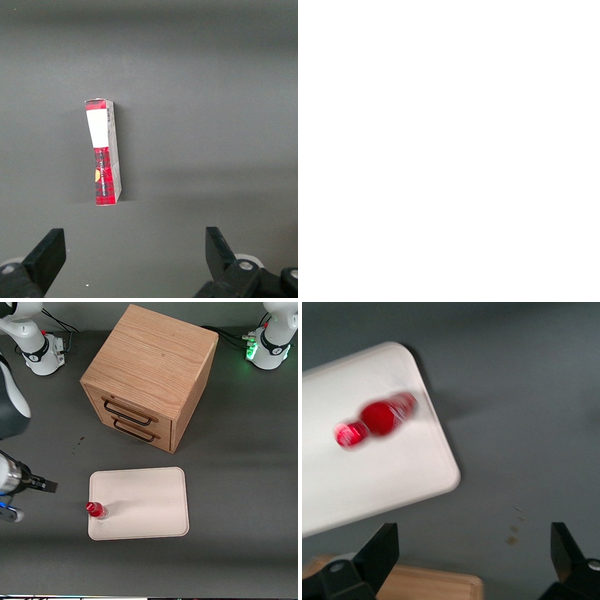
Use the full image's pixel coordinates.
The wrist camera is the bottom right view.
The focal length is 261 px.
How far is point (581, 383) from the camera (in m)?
0.433
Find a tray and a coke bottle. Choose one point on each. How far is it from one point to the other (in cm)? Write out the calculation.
Tray: at (329, 478), depth ≈ 46.7 cm
Coke bottle: at (379, 419), depth ≈ 30.7 cm
Offset across the image ≈ 18.4 cm
Depth offset = 46.7 - 30.7 = 16.0 cm
Straight-line distance = sqrt(offset across the image^2 + depth offset^2) = sqrt(18.4^2 + 16.0^2) = 24.4 cm
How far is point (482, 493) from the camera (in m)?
0.487
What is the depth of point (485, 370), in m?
0.422
